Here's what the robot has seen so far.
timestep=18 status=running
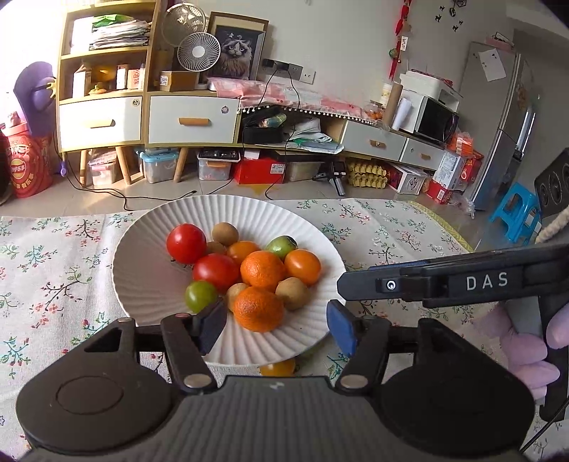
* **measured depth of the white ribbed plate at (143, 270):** 0.21 m
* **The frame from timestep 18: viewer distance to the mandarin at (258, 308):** 0.18 m
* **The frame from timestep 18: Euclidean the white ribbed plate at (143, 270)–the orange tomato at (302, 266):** 0.14 m
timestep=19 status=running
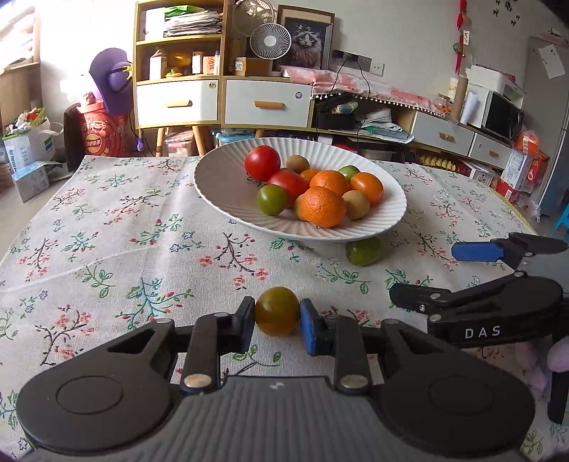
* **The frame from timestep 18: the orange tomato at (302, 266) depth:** 0.23 m
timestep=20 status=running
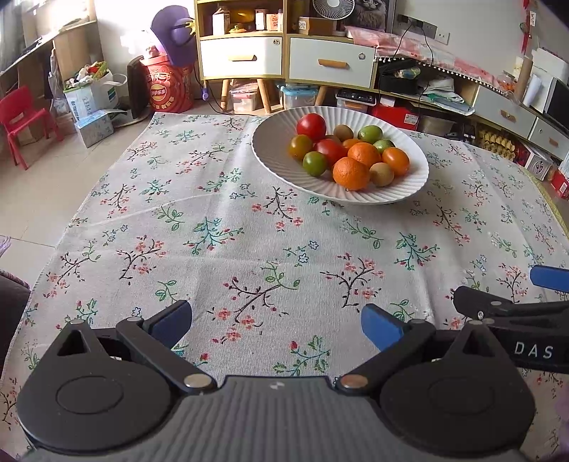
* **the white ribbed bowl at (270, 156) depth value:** 0.28 m
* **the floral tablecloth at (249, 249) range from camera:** 0.24 m
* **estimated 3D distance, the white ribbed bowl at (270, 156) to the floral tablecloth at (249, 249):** 0.11 m
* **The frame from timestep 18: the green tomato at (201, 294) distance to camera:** 0.19 m
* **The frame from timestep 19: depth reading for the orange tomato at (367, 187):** 0.23 m
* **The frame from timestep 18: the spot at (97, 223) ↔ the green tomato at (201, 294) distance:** 0.20 m
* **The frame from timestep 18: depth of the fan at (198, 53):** 0.86 m
